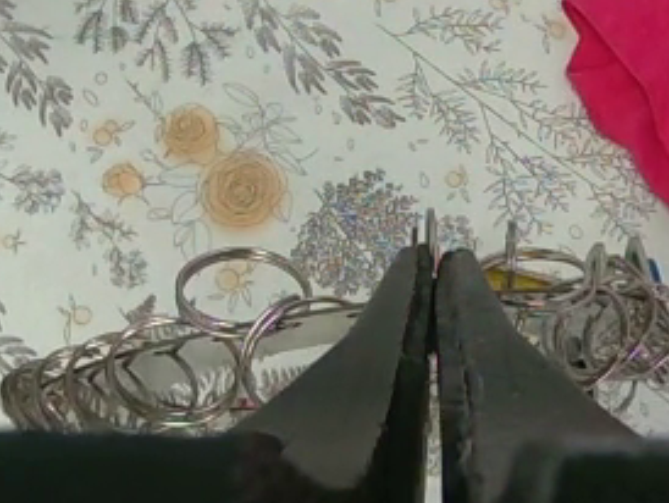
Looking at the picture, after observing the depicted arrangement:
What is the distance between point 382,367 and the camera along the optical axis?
0.10 m

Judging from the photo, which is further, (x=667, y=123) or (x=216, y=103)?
(x=216, y=103)

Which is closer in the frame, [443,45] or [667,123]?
[667,123]

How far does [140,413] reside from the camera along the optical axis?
0.42 metres

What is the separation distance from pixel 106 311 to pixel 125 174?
6.6cm

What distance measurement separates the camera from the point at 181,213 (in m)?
0.46

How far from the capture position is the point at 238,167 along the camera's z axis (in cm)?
46.5

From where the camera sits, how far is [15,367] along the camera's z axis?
1.460 ft

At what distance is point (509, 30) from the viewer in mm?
471

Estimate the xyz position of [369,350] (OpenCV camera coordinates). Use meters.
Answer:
(0.004, 0.010, 0.102)

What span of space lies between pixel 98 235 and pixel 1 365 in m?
0.07

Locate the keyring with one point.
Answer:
(130, 379)

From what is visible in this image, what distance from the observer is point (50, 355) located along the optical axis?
0.45 m

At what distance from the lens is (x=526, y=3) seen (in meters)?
0.47

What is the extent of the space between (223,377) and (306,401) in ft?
1.18

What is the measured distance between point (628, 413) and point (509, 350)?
0.34 meters

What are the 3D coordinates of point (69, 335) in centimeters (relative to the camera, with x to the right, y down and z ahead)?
(-11.7, 3.6, 44.9)
